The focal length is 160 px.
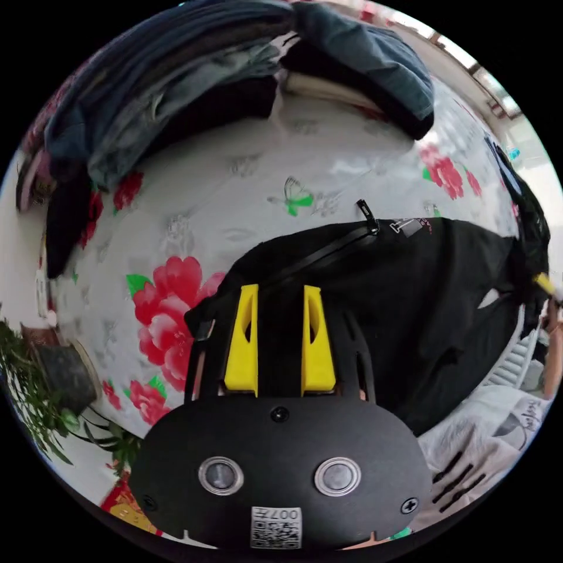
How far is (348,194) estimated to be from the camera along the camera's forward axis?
171 millimetres

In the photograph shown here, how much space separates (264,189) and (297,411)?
199 mm

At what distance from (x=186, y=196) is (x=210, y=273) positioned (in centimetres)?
10.7

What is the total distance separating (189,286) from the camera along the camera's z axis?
0.571ft

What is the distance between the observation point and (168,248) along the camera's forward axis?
17.2cm

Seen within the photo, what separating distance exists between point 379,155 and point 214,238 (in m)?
0.255

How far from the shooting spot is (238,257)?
17.3 cm

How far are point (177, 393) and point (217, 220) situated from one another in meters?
0.249

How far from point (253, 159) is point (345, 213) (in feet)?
0.433

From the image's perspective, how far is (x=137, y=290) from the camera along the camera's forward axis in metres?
0.174

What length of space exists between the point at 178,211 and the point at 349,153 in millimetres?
237

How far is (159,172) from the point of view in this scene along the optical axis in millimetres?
168

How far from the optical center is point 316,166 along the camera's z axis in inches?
6.68

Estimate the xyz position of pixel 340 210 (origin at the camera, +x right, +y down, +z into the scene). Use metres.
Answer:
(0.065, -0.086, 0.171)

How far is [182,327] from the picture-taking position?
0.176 metres

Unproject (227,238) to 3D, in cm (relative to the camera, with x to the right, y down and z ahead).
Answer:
(-6.3, -5.1, 17.2)

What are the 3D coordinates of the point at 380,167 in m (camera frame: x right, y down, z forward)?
(0.135, -0.163, 0.170)

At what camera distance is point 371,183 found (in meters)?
0.170
